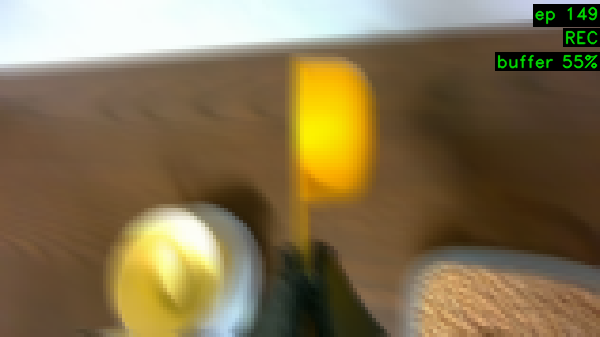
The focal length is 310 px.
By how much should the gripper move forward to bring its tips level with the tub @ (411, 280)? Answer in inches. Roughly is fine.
4 inches
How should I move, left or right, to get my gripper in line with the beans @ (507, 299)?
right
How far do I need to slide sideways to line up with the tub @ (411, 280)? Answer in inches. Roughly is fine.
right 4 inches
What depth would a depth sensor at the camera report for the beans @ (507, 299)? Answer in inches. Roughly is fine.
9 inches
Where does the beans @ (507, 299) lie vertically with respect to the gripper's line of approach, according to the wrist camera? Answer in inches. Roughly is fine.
down 5 inches
